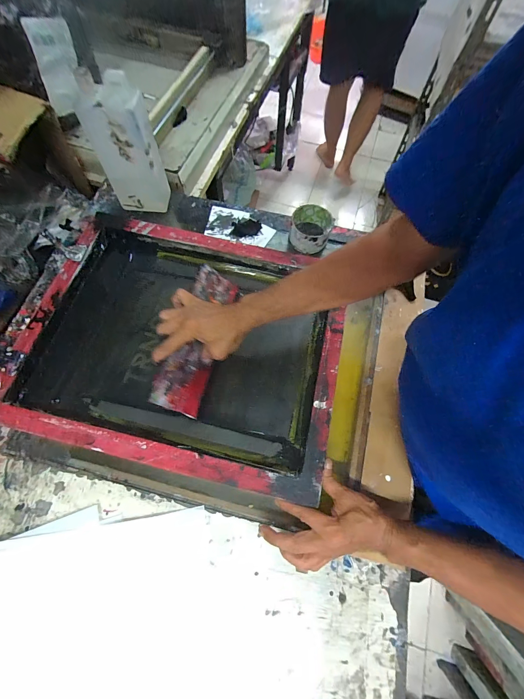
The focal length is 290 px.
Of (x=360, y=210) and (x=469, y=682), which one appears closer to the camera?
(x=469, y=682)

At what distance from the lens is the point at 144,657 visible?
359mm

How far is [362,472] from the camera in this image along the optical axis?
437mm

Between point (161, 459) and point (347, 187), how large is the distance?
188.9 cm

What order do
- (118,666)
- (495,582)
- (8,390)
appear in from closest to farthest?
(495,582) → (118,666) → (8,390)

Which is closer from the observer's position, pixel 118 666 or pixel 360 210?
pixel 118 666

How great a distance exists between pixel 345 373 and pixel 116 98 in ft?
1.872

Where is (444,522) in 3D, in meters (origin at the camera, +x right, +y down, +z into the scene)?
(0.242, 0.230, 0.381)

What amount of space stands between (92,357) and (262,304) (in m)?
0.303

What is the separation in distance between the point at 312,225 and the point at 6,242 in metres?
0.645

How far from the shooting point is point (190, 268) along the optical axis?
1.810ft

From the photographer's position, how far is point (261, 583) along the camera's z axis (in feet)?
1.267

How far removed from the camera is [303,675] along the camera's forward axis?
1.159 feet

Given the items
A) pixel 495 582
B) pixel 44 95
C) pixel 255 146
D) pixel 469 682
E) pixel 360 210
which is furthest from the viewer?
pixel 360 210

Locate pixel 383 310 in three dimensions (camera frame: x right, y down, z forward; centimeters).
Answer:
(22.8, -7.3, 54.0)

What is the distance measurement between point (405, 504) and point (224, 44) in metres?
1.150

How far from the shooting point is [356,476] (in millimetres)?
437

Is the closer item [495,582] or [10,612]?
[495,582]

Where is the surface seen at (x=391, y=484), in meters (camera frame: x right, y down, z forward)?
(0.196, 0.204, 0.434)

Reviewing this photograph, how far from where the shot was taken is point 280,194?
1.779 metres

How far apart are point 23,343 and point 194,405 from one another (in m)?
0.286

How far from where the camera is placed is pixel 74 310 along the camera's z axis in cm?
47.9

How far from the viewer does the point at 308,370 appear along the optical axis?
1.598 ft
